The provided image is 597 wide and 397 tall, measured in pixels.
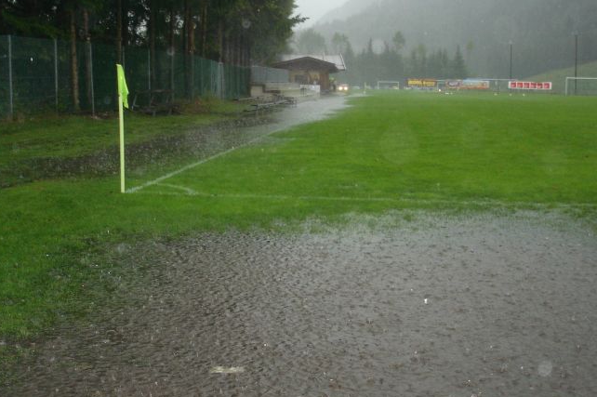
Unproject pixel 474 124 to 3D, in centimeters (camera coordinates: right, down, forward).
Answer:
(663, -281, 2656)

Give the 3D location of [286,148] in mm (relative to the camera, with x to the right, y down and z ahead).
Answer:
(-279, -1195, 16581)

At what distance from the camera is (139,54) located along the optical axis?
31.6m

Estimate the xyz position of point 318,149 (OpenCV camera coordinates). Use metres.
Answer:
(0.47, -1.16, 16.42)

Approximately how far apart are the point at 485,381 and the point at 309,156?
11094mm

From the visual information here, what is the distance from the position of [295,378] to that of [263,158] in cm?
1065

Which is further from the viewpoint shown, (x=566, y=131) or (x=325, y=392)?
(x=566, y=131)

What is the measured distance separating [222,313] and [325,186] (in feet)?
19.6

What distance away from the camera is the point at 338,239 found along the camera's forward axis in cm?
738

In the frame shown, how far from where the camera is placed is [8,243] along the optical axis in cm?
690

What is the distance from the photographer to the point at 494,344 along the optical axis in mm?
4507

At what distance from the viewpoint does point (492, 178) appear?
468 inches

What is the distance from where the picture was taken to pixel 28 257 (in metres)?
6.38

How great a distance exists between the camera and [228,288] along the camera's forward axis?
5633 millimetres

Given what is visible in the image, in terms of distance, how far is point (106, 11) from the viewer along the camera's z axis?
3188 centimetres

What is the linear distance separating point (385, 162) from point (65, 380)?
10.8m

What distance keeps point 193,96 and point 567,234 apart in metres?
32.0

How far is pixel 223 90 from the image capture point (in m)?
46.8

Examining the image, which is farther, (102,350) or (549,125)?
(549,125)

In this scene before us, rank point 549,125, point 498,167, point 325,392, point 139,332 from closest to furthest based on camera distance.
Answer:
point 325,392 < point 139,332 < point 498,167 < point 549,125

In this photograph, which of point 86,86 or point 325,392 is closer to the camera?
point 325,392

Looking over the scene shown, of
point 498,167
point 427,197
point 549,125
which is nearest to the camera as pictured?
point 427,197

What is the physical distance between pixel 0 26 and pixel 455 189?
2327cm
